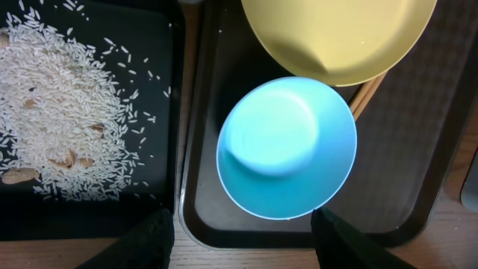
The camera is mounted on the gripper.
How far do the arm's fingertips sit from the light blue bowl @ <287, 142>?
Distance is 15.6 centimeters.
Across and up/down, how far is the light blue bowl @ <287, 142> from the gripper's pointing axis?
Move 4.7 centimeters right and 4.1 centimeters down.
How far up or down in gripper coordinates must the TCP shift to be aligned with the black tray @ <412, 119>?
Go 3.1 centimeters down.
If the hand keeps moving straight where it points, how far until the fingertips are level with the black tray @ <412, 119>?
The black tray @ <412, 119> is 17.9 centimeters ahead.
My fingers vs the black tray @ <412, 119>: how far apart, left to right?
It's 19.3 centimeters right.
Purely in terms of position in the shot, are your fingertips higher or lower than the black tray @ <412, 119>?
The fingertips are lower in the shot.
